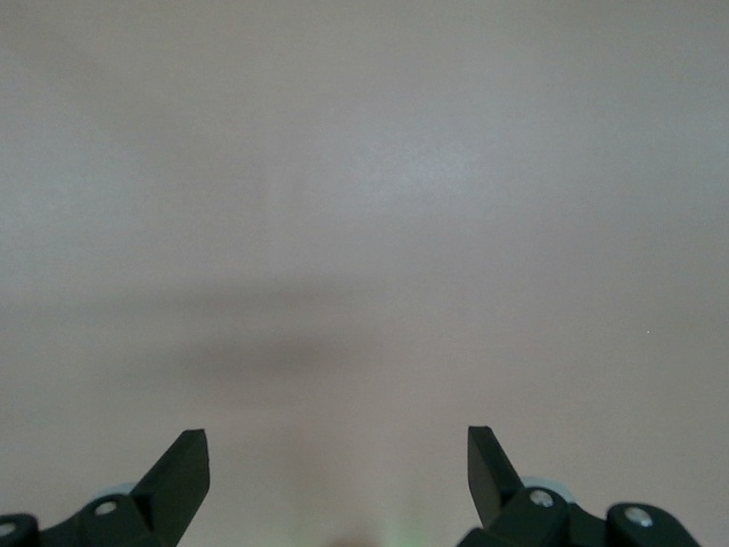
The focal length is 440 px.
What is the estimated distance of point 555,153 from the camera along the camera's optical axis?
2.064ft

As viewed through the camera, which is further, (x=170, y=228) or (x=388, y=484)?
(x=388, y=484)

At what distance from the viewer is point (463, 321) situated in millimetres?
664

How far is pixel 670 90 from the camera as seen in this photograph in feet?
2.026

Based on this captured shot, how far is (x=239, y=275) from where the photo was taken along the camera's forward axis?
65.1cm

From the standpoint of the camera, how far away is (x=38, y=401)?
2.213ft

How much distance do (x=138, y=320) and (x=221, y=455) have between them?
0.246 metres

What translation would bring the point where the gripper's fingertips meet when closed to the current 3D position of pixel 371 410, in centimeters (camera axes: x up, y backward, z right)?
(-15.1, -52.0, 1.8)

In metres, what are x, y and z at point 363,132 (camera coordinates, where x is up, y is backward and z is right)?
(0.202, -0.623, -0.005)

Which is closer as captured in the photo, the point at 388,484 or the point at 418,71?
the point at 418,71

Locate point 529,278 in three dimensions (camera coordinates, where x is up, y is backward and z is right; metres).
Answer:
(-0.005, -0.655, 0.241)

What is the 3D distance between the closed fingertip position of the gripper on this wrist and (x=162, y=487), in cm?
6.4

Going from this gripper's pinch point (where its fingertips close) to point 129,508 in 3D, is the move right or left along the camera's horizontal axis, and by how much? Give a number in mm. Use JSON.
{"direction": "left", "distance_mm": 47}

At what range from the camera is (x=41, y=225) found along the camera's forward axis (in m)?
0.635

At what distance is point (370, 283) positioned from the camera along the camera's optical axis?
65.5cm

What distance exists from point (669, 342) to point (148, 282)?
2.605 feet

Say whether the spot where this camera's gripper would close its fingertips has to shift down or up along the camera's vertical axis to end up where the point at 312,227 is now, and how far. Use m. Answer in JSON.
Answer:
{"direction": "up", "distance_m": 0.129}

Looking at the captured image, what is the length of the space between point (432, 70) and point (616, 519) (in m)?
0.618

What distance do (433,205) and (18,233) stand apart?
0.605m

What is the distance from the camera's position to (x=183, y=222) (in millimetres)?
638

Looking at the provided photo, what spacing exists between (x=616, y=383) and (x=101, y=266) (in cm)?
80.1

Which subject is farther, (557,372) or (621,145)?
(557,372)

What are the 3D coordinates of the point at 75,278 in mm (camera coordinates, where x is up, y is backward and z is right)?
(-5, -647, -432)

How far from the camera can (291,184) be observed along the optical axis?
2.077ft

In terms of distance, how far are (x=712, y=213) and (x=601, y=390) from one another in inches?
12.13
